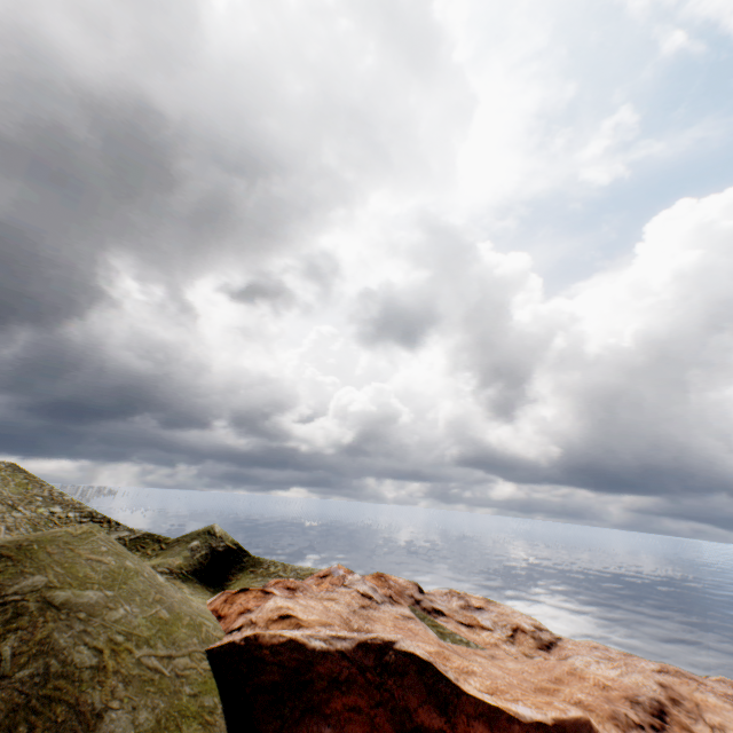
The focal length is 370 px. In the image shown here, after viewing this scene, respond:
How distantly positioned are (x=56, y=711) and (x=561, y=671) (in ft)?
107

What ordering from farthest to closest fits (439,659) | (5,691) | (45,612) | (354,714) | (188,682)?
(439,659) > (354,714) > (188,682) > (45,612) > (5,691)

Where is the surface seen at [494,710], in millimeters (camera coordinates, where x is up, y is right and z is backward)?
(-16522, 6130, -17594)

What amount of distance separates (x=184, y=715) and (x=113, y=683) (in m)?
3.17

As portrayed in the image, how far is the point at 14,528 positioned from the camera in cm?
3522

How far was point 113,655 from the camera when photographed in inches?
582

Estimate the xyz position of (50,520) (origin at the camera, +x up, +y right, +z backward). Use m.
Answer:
(-16.44, -33.68, -39.12)

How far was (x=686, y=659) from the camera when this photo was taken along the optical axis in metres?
64.0

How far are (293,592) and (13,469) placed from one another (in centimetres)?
4392

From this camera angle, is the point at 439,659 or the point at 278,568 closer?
the point at 439,659

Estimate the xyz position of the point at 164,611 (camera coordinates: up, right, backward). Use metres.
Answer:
(-12.34, -10.20, -18.50)

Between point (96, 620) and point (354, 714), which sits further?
point (354, 714)

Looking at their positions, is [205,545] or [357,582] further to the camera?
[205,545]

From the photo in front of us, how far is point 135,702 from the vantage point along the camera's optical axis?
13.9 metres

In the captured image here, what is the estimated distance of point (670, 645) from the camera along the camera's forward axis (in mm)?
69312

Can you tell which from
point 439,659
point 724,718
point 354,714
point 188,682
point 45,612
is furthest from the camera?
point 724,718

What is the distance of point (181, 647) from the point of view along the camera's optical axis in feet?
56.8

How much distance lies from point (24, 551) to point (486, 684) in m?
24.7

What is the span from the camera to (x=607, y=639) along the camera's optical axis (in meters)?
69.2

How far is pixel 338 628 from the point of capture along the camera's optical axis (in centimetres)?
2116

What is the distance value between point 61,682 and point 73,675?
38 centimetres

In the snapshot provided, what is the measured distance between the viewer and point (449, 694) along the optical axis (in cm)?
1788

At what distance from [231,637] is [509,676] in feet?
62.6
